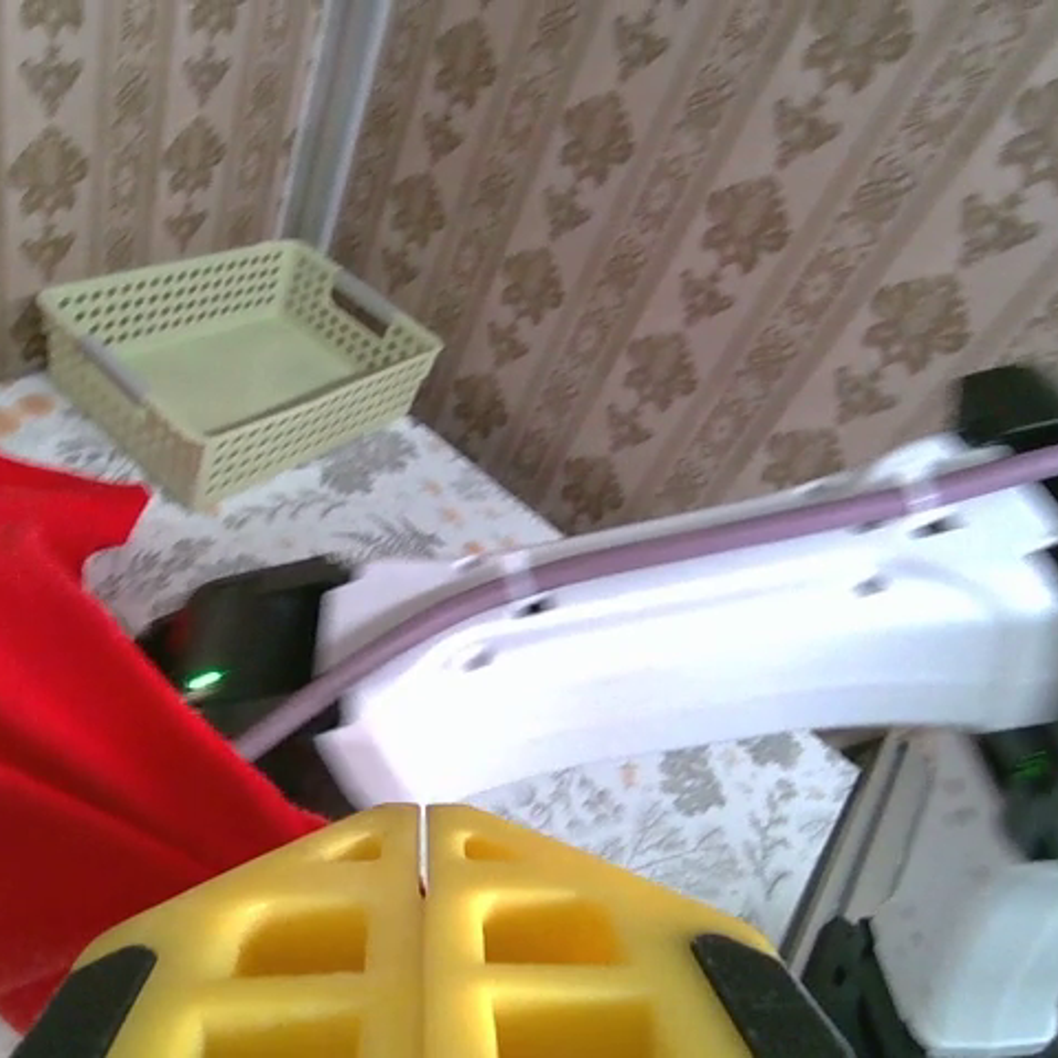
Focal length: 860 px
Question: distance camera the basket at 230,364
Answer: Depth: 31.7 inches.

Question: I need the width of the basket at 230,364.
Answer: It measures about 12.5 inches.

